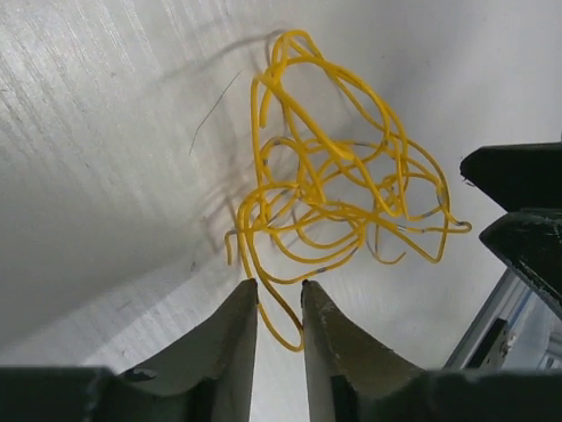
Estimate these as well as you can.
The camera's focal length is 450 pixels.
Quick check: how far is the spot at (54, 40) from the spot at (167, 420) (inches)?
Somewhere around 3.8 inches.
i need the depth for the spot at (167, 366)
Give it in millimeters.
The spot at (167, 366) sits about 76 millimeters away.
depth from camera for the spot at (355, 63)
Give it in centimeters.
That's 19.1 centimeters.
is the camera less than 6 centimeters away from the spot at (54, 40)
no
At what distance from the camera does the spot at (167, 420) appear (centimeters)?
Maybe 4.4 centimeters.
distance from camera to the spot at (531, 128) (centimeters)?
It's 39.4 centimeters away.
